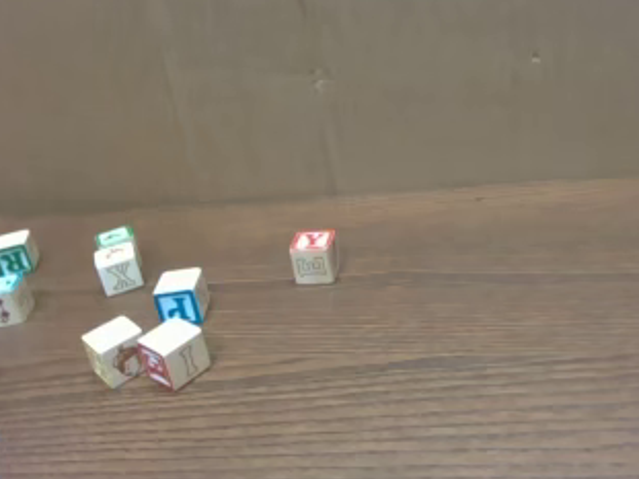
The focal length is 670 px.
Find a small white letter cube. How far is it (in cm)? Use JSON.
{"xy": [175, 352], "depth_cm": 41.0}
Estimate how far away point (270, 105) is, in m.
0.637
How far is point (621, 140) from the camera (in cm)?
58.8
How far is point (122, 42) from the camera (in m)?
0.640
